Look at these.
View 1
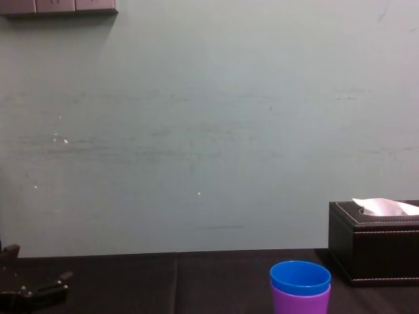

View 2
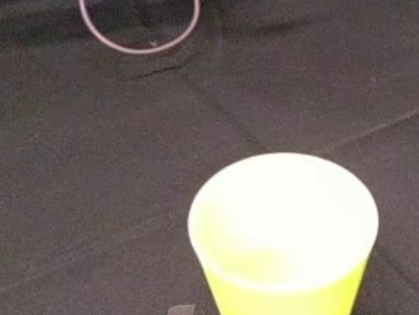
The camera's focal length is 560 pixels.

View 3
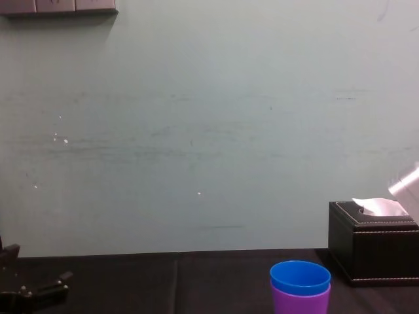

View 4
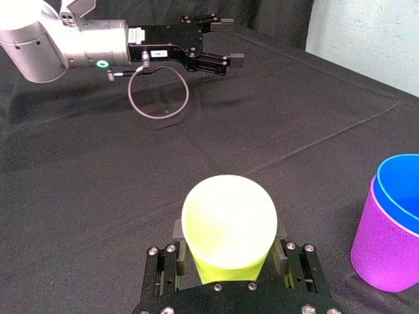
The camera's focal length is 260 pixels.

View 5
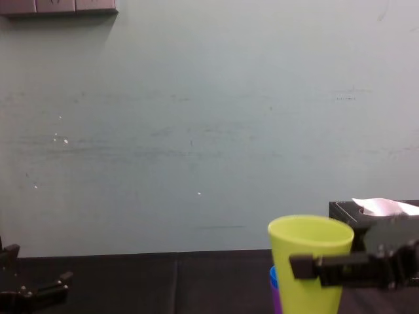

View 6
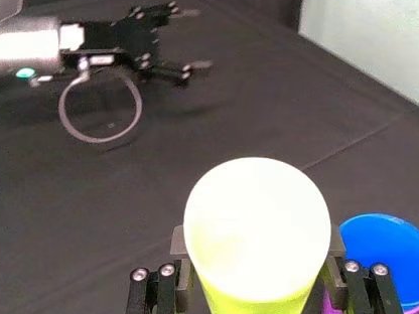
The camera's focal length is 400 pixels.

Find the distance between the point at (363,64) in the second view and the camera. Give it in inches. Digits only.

16.0

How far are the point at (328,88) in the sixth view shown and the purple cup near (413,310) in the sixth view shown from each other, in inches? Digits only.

14.4

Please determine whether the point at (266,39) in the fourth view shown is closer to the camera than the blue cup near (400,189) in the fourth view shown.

no

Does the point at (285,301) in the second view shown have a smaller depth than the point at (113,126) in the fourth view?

yes

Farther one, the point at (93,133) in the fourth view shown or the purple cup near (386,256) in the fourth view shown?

point at (93,133) in the fourth view shown

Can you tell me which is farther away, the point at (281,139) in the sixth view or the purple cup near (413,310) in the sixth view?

point at (281,139) in the sixth view

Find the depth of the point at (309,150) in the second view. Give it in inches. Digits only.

13.3

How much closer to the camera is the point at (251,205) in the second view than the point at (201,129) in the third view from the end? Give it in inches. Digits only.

6.3

